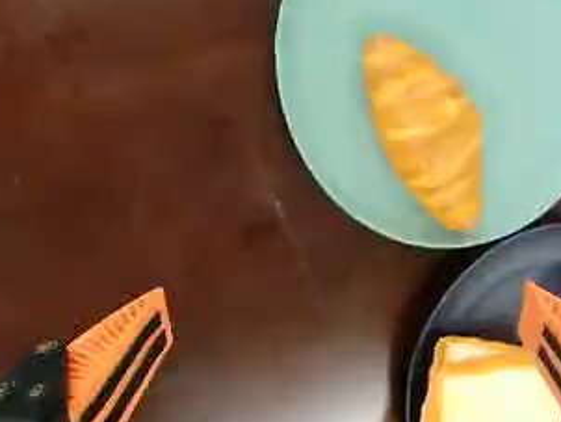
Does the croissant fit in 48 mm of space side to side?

no

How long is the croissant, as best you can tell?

~138 mm

